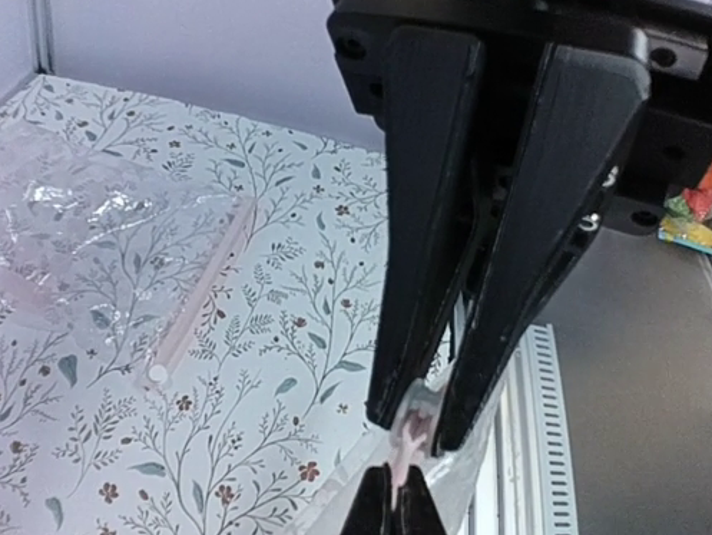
distance the spot at column 169, row 27 and the spot at column 108, row 435
(in centimeters) Round it.
Roughly 59 cm
distance the spot at column 649, row 529 and the spot at column 287, row 280
(in centimeters) Round it.
Roughly 47 cm
distance the spot at column 109, row 212 and the spot at column 148, row 52
(in centimeters) Round it.
Roughly 34 cm
Tell me the distance between the camera and the spot at column 109, row 212. (in centimeters) Round it.
Roughly 52 cm
What's the camera depth reading for the spot at column 169, row 27 in centimeters? Round it.
Roughly 66 cm
Range to the spot at column 649, row 529 in centimeters? Round it.
Roughly 40 cm
